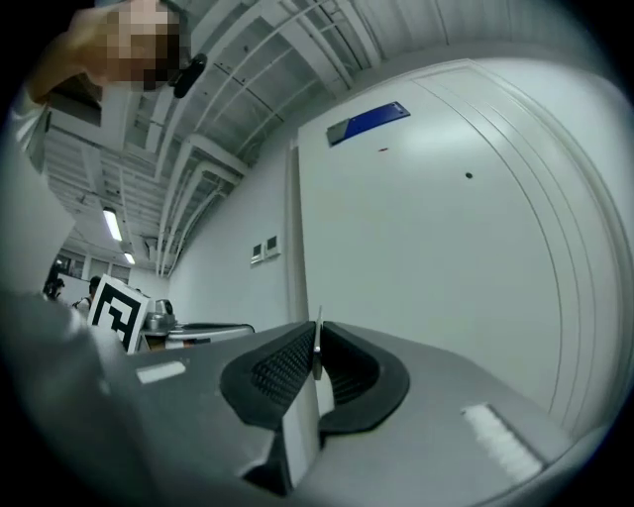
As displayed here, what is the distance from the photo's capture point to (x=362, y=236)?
1.085 ft

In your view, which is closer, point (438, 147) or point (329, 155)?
point (438, 147)

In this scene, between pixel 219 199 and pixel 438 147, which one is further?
pixel 219 199

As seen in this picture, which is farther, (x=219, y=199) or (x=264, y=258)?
(x=219, y=199)

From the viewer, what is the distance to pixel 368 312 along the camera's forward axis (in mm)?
286

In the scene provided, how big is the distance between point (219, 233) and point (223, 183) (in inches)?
16.90

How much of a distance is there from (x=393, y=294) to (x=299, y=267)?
0.30 meters

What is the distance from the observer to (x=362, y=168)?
0.37m

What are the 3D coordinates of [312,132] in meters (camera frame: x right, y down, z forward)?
(-0.033, -0.494, 0.525)

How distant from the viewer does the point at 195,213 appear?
50.44 inches

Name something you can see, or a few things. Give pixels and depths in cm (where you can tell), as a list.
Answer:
- blue sign (369,122): 39.0 cm
- key (315,345)

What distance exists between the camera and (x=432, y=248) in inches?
9.87

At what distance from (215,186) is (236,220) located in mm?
567

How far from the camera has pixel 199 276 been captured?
1192 millimetres

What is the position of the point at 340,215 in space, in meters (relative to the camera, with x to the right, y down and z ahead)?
(0.050, -0.090, 0.372)

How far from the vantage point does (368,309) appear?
28.8cm

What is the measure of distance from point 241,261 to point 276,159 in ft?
2.05

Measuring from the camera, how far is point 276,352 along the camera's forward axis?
0.06 meters
